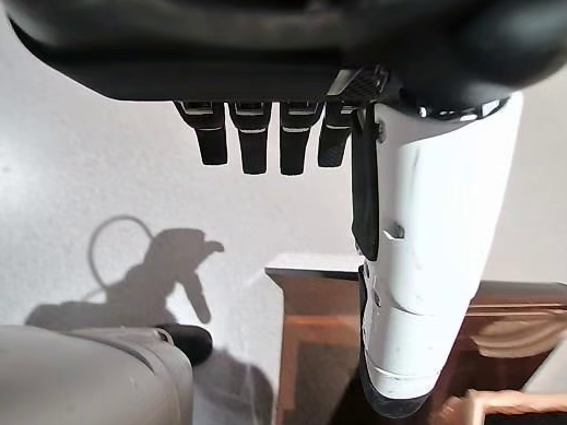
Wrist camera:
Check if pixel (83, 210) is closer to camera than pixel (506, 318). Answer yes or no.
No.
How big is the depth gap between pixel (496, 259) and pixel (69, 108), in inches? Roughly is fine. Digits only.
10
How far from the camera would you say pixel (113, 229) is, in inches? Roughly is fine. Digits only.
23
